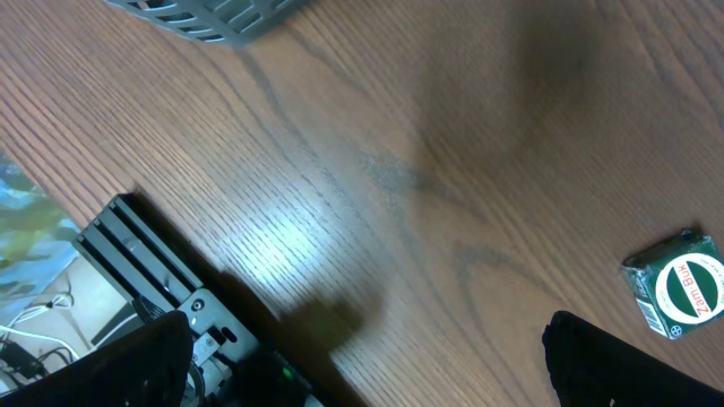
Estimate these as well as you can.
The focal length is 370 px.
Along the line the hand is pointing, how far ahead of the fingertips does the packet lie? (Unit: mm) Roughly is fine.
157

How far should the hand move laterally to line up with the packet? (Unit: mm) Roughly is fine. Use signs: + is right.
246

